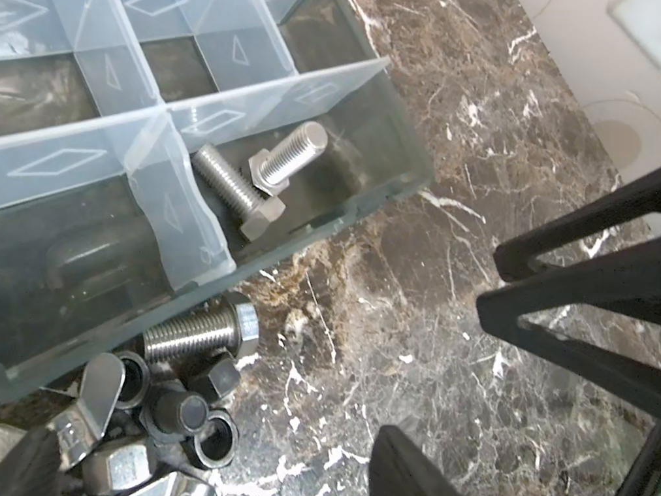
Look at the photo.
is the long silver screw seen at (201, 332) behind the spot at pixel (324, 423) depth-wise no
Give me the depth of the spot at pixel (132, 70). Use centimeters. 15.3
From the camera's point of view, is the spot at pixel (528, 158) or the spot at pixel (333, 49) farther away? spot at pixel (528, 158)
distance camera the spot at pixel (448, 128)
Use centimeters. 38.1
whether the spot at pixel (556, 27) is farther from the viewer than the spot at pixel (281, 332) yes
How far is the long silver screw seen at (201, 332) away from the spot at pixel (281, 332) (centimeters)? 5.5
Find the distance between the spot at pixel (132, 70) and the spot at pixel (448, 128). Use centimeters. 28.2
